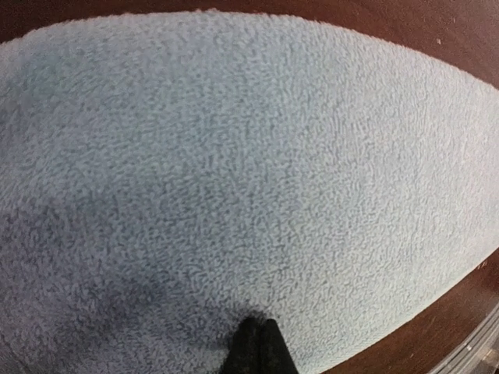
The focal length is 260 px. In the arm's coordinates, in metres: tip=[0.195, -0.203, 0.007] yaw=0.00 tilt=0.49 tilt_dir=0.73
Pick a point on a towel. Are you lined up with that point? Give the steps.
Towel: pixel (210, 169)
Going straight down, the gripper lands at: (258, 330)
Gap right in the image ~ -0.017 m
Gap up in the image ~ 0.061 m
Image right, in the arm's axes = (cos(yaw), sin(yaw)) = (cos(0.00), sin(0.00)) = (1.000, 0.000)
Image up, in the arm's axes = (-sin(yaw), cos(yaw)) = (0.000, 1.000)
Move = gap right * image right + gap up * image up = -0.017 * (1.000, 0.000) + 0.061 * (0.000, 1.000) = (-0.017, 0.061) m
Goal = tip + move = (0.195, -0.203) + (-0.017, 0.061) = (0.178, -0.142) m
Distance to move = sqrt((-0.017)**2 + 0.061**2) = 0.063 m
Lined up (within 0.02 m)? 0.063 >= 0.02, so no
